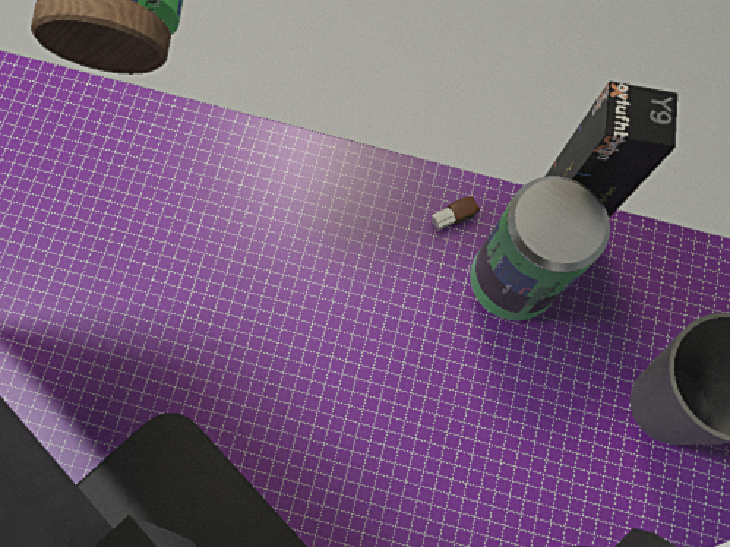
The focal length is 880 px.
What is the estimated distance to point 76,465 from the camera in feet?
1.996

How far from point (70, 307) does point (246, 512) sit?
200 mm

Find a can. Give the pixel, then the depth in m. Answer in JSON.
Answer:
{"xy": [539, 247], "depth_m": 0.563}

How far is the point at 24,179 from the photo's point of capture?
673mm

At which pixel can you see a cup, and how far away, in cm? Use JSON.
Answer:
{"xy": [719, 385], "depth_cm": 64.9}

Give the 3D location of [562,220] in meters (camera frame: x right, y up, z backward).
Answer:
(0.125, 0.034, -0.571)

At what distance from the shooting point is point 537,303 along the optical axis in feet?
2.065

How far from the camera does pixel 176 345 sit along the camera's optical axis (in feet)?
2.109

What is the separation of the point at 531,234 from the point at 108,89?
1.202ft

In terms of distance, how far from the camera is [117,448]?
60.7cm

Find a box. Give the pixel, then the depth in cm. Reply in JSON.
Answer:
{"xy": [619, 142], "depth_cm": 53.9}

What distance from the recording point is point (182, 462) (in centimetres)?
60.7

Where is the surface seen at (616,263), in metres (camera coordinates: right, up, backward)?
(0.194, 0.007, -0.698)

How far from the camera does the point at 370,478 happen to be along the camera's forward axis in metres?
0.626

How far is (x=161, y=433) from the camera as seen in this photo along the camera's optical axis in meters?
0.612
